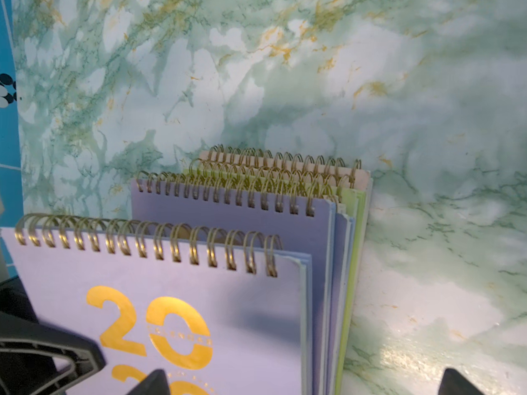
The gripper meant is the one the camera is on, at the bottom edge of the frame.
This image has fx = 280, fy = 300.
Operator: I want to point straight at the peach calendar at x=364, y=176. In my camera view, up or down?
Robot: up
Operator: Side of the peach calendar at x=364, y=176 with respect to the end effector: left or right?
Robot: right
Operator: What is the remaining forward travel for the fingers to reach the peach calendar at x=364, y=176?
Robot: around 10.0 cm
